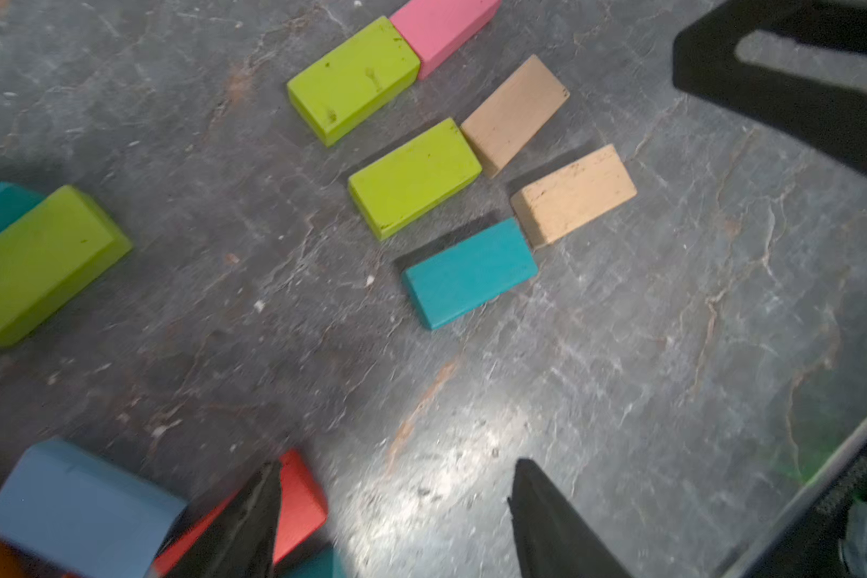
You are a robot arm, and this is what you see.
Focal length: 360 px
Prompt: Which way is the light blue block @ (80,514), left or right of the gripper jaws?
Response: left

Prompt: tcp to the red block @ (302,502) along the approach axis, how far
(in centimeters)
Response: 3.0

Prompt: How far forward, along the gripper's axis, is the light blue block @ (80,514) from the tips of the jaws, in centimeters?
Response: 2.1

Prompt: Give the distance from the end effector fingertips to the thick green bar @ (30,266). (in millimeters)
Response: 160

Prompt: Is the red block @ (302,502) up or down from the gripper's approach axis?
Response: down

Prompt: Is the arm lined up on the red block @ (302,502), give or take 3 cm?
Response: nope

